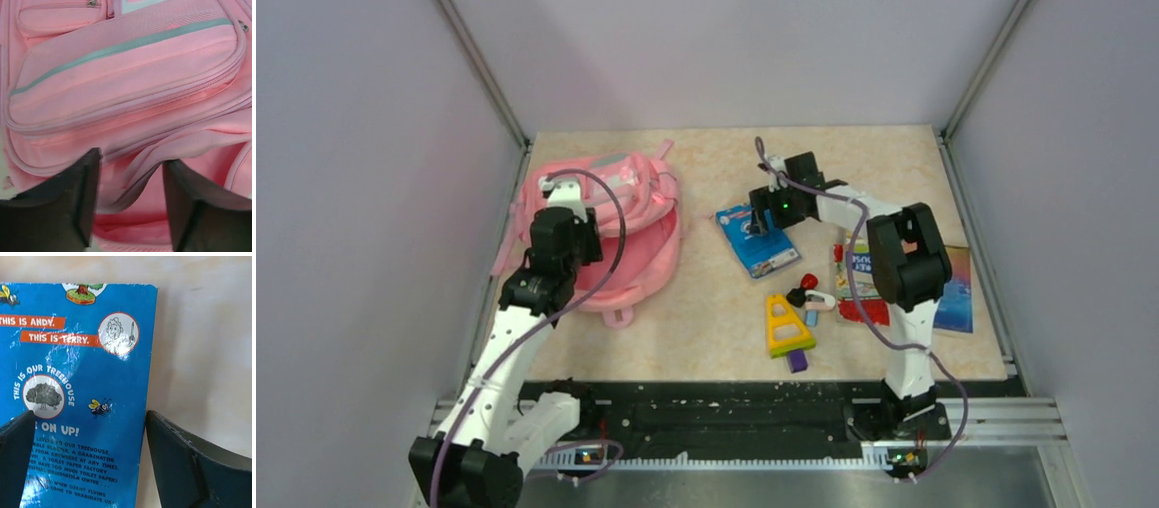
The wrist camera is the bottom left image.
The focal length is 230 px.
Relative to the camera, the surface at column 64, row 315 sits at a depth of 12.4 cm.
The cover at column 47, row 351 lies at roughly 13.0 cm from the camera.
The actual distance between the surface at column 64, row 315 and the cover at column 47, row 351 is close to 2.3 cm.
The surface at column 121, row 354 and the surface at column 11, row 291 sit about 7.4 cm from each other.
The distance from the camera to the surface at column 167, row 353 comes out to 14.5 cm.
